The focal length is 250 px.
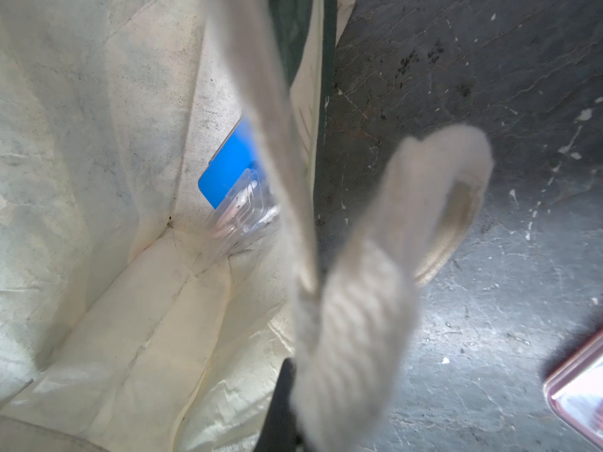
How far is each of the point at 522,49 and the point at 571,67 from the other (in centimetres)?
2.7

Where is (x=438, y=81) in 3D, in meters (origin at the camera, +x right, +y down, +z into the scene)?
(0.097, -0.095, 0.178)

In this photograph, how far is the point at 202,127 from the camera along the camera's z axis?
0.899ft

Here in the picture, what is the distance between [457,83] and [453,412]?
226 mm

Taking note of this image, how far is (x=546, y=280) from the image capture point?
153 millimetres

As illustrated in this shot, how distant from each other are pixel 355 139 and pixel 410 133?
0.150 ft

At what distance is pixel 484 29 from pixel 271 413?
225mm

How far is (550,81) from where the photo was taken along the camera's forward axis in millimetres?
143

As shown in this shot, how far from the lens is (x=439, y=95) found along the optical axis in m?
0.18

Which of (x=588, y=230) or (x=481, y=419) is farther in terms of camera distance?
(x=481, y=419)

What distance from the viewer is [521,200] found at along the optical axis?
0.513 ft

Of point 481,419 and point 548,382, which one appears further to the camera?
point 481,419

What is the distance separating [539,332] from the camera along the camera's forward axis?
158mm

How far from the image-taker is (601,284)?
0.14 metres

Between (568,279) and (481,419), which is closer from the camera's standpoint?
(568,279)

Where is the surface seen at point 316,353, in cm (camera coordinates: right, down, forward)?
(0.5, 3.8, 8.1)

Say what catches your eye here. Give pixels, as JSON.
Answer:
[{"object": "clear case", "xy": [245, 211]}, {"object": "blue case", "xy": [227, 168]}, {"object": "handle strap", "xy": [345, 313]}]

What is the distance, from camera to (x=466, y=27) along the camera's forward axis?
0.17 metres
